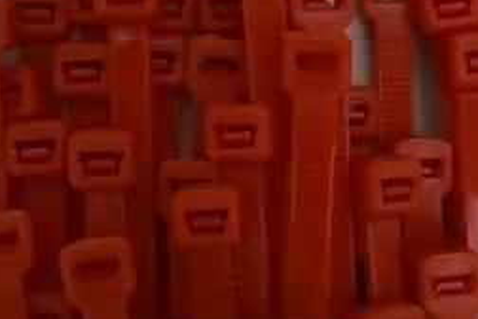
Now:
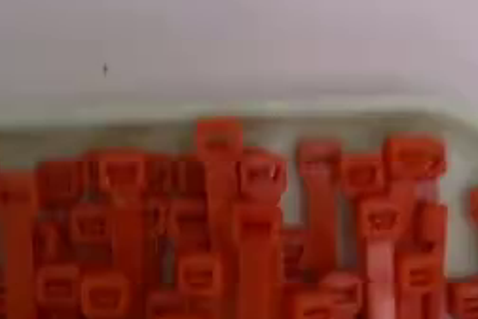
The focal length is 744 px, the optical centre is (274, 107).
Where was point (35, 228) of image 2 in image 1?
[4, 69]
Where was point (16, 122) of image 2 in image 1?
out of view
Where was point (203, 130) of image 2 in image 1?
out of view
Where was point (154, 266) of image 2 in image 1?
[169, 125]
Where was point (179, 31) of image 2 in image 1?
out of view
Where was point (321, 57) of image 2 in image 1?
out of view
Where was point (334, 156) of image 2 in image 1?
out of view
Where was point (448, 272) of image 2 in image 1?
out of view
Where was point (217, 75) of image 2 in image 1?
out of view
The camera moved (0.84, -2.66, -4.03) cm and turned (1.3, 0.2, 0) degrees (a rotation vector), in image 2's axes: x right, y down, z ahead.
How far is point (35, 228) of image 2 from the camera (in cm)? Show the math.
Match in image 1: (4, 69)
Lens distortion: small
Corrected for the turn = (4, 69) rotated by (-1.3, -0.2, 0) degrees = (1, 86)
Disparity in y = 86 - 228 = -142 px
Pixels from centre = 86 - 107 = -21 px
Depth = (focal length * move down - pixels from centre * move ahead) / disparity = (744 * (-2.66) - (-21) * (-4.03)) / (-142) = (-1979.04 - 84.63) / (-142) = -2063.67 / (-142) = 14.5 cm
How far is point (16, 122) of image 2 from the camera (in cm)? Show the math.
Match in image 1: out of view, so can't triangulate
Depth by eye ≈ 14.5 cm
